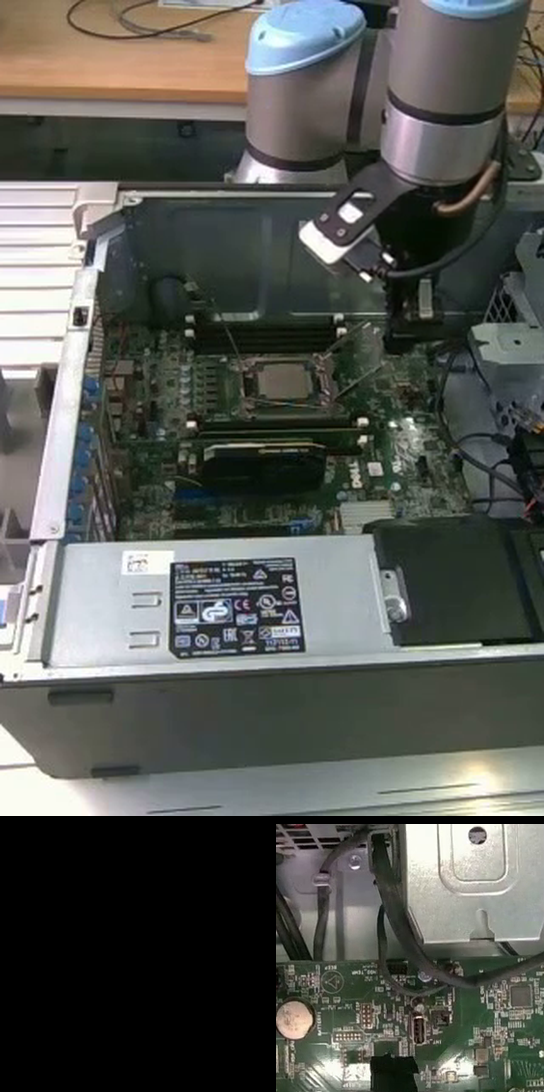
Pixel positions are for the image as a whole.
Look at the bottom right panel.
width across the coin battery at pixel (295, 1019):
2.1 centimeters.
